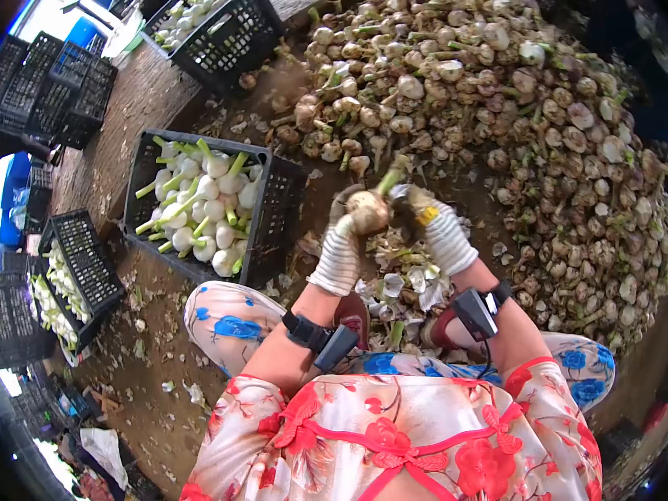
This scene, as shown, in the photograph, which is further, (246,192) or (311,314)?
(246,192)

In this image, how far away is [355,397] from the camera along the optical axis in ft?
0.728

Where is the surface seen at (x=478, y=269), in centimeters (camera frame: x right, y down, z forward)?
(19.1, 2.7, 30.1)

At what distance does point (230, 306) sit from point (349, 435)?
0.860 ft

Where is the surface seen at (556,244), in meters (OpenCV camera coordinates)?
(0.547, -0.007, 0.458)

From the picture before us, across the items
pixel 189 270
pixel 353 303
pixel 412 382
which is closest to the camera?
pixel 412 382

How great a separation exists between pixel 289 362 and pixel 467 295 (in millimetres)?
242

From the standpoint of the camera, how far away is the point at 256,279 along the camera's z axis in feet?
1.792

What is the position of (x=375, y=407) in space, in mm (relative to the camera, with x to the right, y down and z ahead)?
(38, 151, 211)

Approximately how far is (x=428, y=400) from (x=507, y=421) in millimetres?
87

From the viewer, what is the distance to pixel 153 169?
1.838 ft

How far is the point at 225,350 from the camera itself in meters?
0.342

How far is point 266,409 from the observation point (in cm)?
23.7

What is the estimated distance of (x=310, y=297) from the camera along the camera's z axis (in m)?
0.334

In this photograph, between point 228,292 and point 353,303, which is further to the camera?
point 353,303

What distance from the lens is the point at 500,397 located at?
0.197m

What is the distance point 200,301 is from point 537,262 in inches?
30.09

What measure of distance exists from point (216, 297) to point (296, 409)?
0.725 feet

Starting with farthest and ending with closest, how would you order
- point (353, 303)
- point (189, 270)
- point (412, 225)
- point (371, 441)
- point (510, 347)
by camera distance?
point (353, 303) → point (189, 270) → point (412, 225) → point (510, 347) → point (371, 441)

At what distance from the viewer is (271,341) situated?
1.058ft

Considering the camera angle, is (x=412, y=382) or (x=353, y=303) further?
(x=353, y=303)

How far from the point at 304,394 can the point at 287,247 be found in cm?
44.4

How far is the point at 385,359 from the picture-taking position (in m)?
0.357
